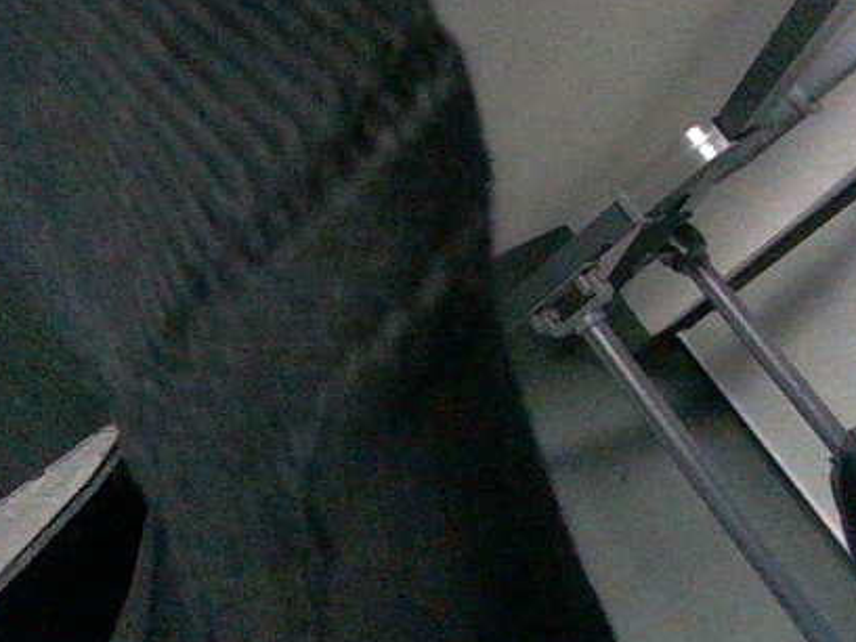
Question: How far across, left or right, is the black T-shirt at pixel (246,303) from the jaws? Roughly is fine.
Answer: 2 cm left

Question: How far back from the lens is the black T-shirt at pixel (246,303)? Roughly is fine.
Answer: 6 cm

